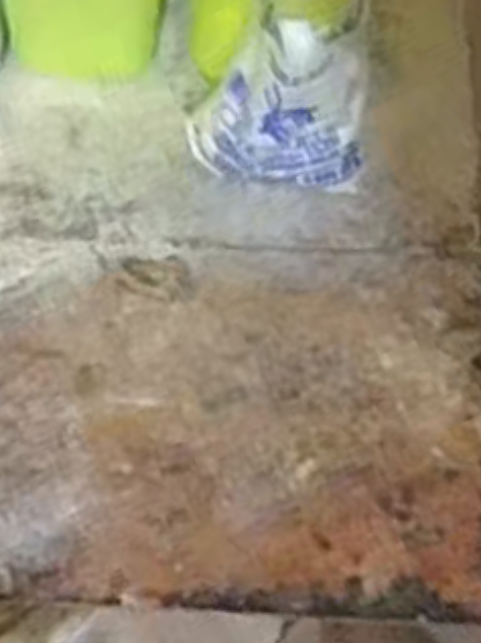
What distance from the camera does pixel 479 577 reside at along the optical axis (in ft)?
1.92

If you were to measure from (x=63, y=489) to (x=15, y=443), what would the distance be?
1.38 inches

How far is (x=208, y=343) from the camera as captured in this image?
0.62 metres

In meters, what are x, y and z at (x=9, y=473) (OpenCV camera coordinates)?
(-0.116, 0.077, 0.584)

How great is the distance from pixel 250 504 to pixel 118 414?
0.263ft

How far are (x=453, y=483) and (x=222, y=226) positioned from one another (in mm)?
182

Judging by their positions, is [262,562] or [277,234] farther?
[277,234]

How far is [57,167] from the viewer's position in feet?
2.13

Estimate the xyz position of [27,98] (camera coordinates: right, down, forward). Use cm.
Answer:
(-12.4, -13.0, 66.7)

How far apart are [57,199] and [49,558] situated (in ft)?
0.65

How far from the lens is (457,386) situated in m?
0.62

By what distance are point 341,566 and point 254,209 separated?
198 mm

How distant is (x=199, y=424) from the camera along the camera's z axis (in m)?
0.61

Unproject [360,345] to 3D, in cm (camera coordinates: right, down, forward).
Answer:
(6.2, 1.2, 62.7)

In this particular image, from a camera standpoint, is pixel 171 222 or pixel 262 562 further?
pixel 171 222

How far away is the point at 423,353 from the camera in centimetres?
63.0

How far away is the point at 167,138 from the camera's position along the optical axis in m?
0.66

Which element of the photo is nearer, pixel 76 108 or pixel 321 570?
pixel 321 570

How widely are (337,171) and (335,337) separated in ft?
0.30

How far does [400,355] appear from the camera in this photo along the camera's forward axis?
2.060ft

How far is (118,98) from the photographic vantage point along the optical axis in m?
0.67
